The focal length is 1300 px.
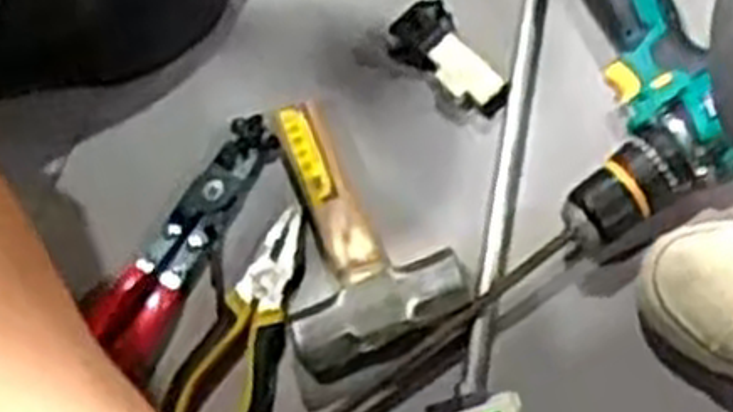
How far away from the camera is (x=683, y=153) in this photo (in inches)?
30.74

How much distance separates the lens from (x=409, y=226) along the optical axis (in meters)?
0.869

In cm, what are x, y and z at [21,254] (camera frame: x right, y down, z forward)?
(-12.0, 1.7, 46.2)

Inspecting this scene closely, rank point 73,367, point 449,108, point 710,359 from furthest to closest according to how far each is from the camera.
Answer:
point 449,108, point 710,359, point 73,367

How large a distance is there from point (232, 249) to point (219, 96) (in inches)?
4.55

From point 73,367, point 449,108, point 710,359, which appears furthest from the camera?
point 449,108

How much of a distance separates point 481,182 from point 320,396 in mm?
183

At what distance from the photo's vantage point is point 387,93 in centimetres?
85.4

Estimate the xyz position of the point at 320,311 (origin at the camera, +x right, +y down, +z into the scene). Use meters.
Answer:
(-0.028, 0.065, 0.792)

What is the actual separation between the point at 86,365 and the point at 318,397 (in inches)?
14.17

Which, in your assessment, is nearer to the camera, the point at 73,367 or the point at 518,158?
the point at 73,367

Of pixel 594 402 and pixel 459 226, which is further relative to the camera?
pixel 459 226

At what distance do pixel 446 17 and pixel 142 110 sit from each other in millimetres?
211

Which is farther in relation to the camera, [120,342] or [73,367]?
[120,342]

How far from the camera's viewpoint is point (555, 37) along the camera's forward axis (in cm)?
86.1

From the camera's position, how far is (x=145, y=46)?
2.863 ft

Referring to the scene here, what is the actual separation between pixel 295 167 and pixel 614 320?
0.225 metres

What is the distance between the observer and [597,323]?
0.796 meters

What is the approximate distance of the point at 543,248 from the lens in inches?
31.57

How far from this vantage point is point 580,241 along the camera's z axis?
802mm

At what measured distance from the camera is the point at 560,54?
2.819 feet

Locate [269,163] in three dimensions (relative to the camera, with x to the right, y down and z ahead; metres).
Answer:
(-0.062, -0.026, 0.843)

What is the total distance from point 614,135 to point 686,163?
6.9 cm
